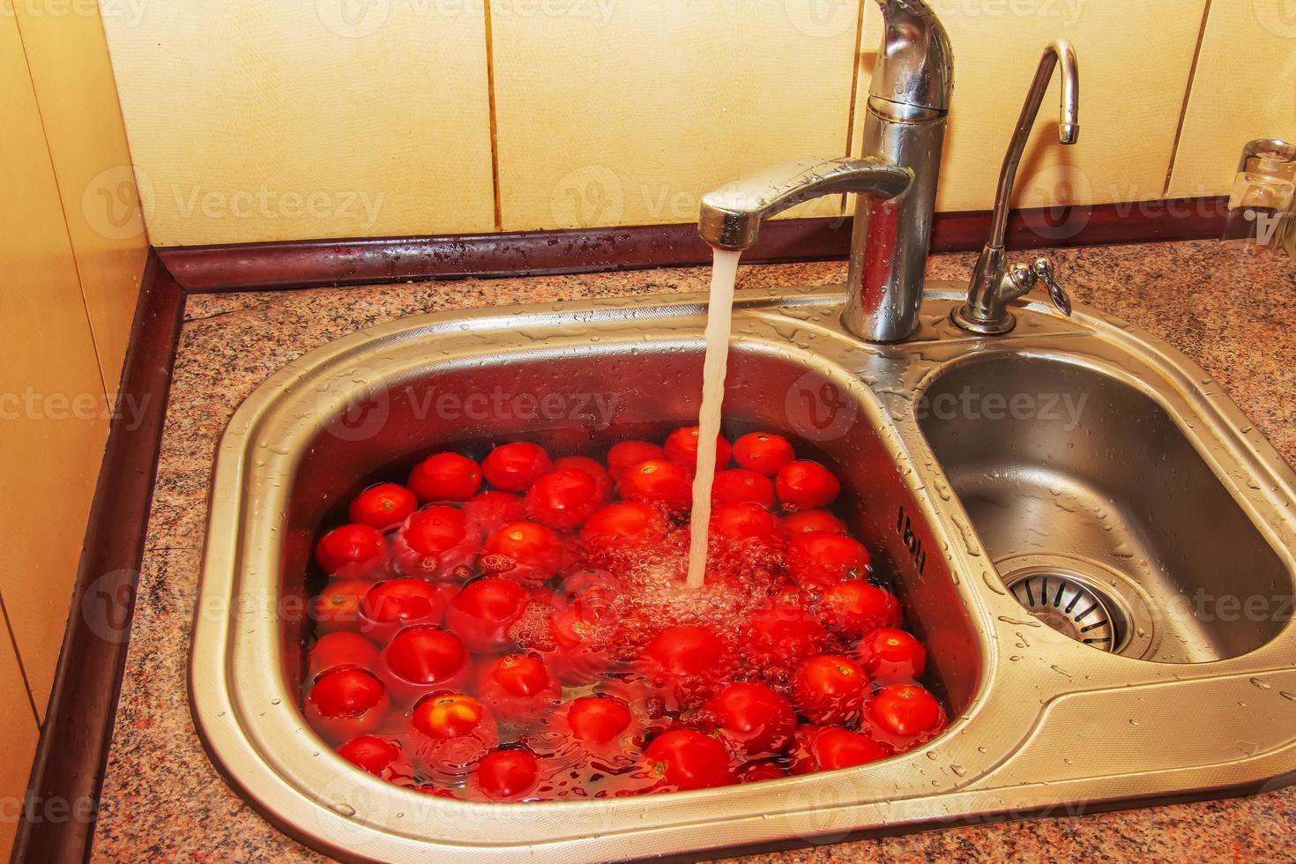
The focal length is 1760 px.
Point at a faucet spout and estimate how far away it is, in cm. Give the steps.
Position in the image: (791, 190)
Endpoints: (697, 221), (907, 170)
Size in the image = √((907 − 697)² + (221 − 170)²) = 216 px
Actual size ≈ 12.6 cm
Distance from the camera = focal length × actual size ÷ size in the image = 1760 × 12.6 ÷ 216 = 102.7 cm
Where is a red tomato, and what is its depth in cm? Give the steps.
Position in the image: (832, 748)
Endpoints: (792, 750), (885, 748)
Size in the image = √((885 − 792)² + (750 − 748)²) = 93 px
Actual size ≈ 5.2 cm
Distance from the camera = focal length × actual size ÷ size in the image = 1760 × 5.2 ÷ 93 = 98.4 cm
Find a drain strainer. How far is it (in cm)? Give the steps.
Position in the image: (1068, 607)
Endpoints: (1016, 577), (1120, 637)
Size in the image = √((1120 − 1016)² + (637 − 577)²) = 120 px
Actual size ≈ 8.1 cm
Distance from the camera = focal length × actual size ÷ size in the image = 1760 × 8.1 ÷ 120 = 118.8 cm
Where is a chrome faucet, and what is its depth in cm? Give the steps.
Position in the image: (994, 254)
Endpoints: (989, 334), (1061, 39)
Size in the image = √((1061 − 989)² + (334 − 39)²) = 304 px
Actual size ≈ 20.7 cm
Distance from the camera = focal length × actual size ÷ size in the image = 1760 × 20.7 ÷ 304 = 119.8 cm
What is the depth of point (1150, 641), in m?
1.147
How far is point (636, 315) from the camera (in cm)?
124.9
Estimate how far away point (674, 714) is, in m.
1.046
